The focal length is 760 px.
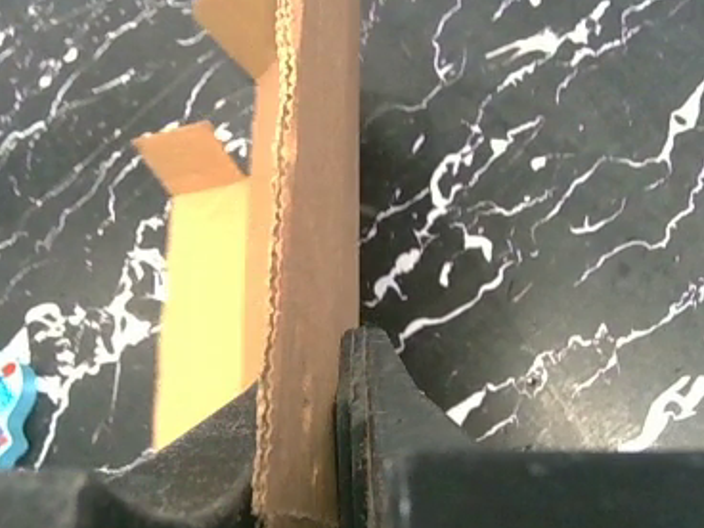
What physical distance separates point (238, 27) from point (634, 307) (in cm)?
23.6

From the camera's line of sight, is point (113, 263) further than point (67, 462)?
Yes

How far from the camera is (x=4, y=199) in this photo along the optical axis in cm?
43.5

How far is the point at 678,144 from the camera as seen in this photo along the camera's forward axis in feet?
1.093

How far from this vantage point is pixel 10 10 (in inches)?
19.02

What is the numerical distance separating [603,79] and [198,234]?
8.39 inches

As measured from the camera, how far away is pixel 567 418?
311mm

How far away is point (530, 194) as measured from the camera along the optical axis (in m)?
0.346

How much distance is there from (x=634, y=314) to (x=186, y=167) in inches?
8.91

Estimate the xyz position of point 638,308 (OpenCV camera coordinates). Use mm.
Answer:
(122, 19, 316)

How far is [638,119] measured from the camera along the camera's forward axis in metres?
0.342

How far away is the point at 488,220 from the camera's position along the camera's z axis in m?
0.348

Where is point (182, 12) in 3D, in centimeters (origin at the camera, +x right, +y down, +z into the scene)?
(-9.9, -14.7, 44.0)

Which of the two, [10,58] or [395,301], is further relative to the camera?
[10,58]

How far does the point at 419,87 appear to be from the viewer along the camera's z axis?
14.96 inches

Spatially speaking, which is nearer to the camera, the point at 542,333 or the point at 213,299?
the point at 542,333

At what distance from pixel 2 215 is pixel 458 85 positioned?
0.871ft
